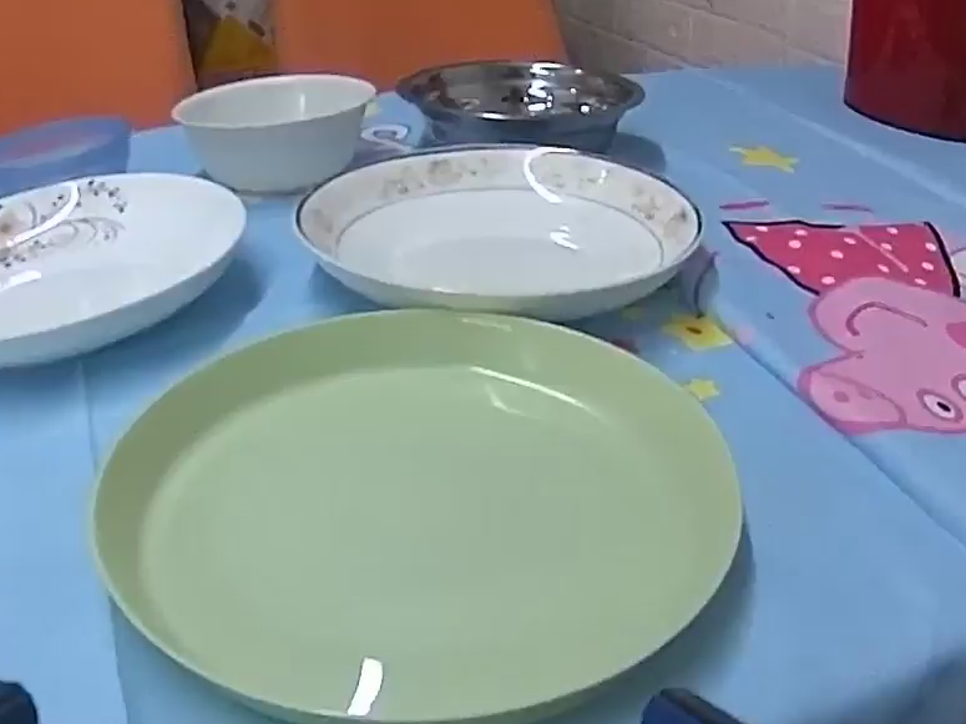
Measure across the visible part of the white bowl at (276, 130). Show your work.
Actual size ≈ 9.5 cm
Opposite edges: (186, 141), (361, 129)
Apparent size = sqrt((361 - 186)^2 + (141 - 129)^2) = 175 px
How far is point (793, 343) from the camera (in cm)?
32.6
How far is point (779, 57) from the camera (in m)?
0.865
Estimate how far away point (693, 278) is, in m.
0.375
